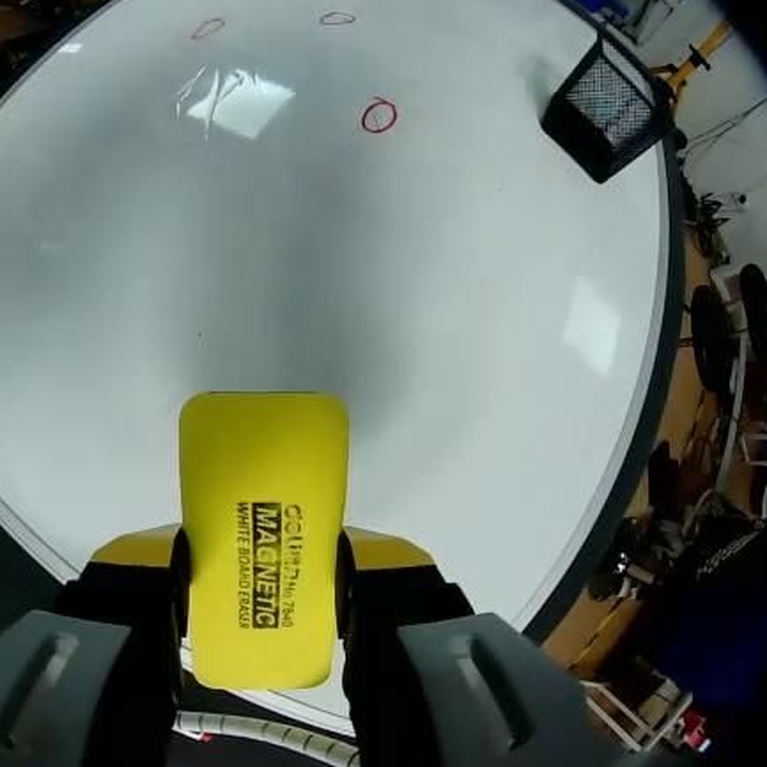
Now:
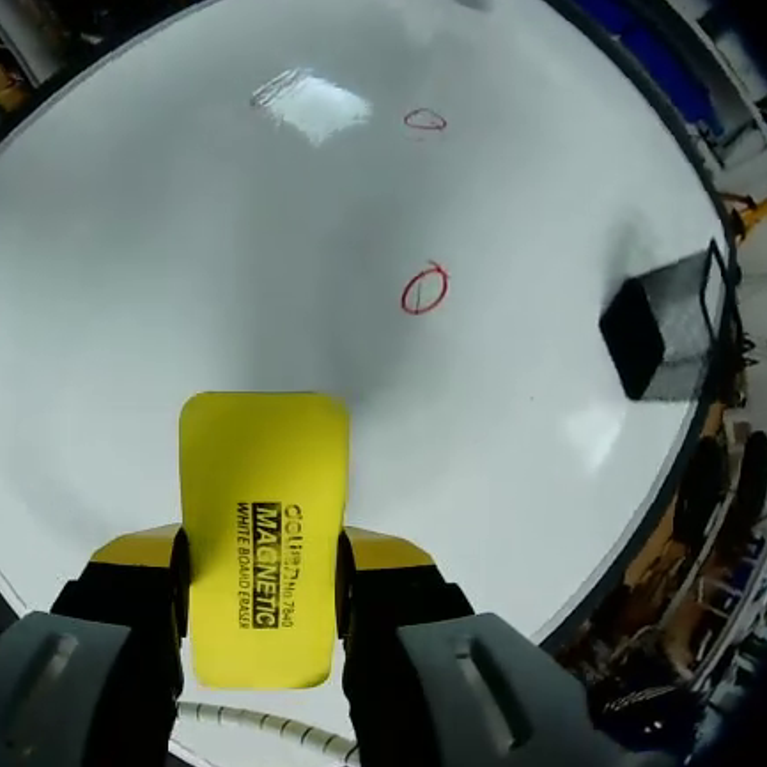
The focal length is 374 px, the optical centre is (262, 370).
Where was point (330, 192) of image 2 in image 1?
[276, 71]
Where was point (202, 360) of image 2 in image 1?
[204, 203]
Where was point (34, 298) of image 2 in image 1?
[32, 218]
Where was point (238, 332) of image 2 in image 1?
[231, 174]
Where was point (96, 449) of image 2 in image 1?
[115, 320]
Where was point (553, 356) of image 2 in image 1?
[511, 149]
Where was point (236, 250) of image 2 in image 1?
[211, 122]
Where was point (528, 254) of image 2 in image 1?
[455, 83]
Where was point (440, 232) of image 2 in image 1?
[375, 78]
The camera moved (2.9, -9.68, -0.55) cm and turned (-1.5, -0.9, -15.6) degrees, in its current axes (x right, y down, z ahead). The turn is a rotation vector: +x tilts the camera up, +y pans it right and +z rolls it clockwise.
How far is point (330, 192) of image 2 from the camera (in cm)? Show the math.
Match in image 1: (276, 71)
Lens distortion: too large to triangulate
Estimated depth ≈ 19.5 cm
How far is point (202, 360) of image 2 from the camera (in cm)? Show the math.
Match in image 1: (204, 203)
Lens distortion: too large to triangulate
Estimated depth ≈ 19.4 cm
